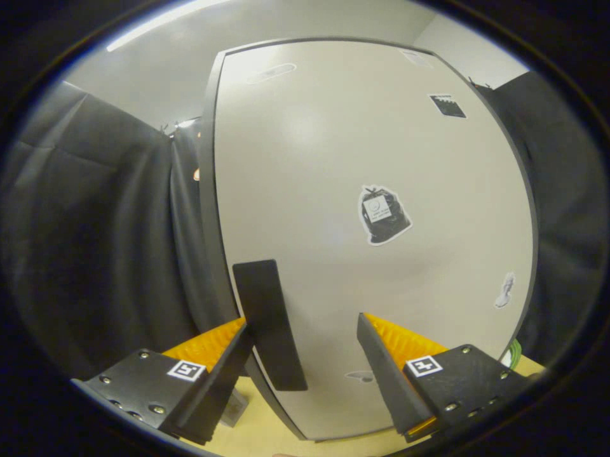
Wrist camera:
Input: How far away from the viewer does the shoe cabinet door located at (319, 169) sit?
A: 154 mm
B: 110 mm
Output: A
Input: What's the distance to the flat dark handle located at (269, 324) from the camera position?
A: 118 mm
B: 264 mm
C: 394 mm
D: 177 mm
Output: A
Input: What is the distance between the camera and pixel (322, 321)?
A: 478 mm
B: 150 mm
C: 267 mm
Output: B
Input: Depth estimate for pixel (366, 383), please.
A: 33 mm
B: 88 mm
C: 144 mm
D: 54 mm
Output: C
